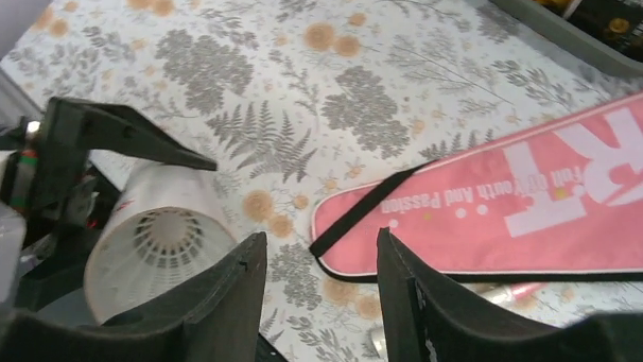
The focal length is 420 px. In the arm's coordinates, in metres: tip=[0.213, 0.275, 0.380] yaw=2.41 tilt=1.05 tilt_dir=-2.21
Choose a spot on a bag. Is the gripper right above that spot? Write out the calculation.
Bag: pixel (515, 216)
Where the gripper would land: (377, 253)
Gap right in the picture ≈ 0.157 m
Gap up in the picture ≈ 0.041 m
Picture right, in the arm's axes = (cos(yaw), sin(yaw)) = (cos(2.41), sin(2.41)) = (-0.744, 0.668)
Picture up, in the arm's axes = (-sin(yaw), cos(yaw)) = (-0.668, -0.744)
Move = gap right × picture right + gap up × picture up = 0.157 × (-0.744, 0.668) + 0.041 × (-0.668, -0.744) = (-0.144, 0.074) m
Goal = tip + move = (0.213, 0.275) + (-0.144, 0.074) = (0.069, 0.349) m
Distance to move = √((-0.144)² + 0.074²) = 0.162 m
Lined up (within 0.02 m)? 0.162 ≥ 0.02, so no
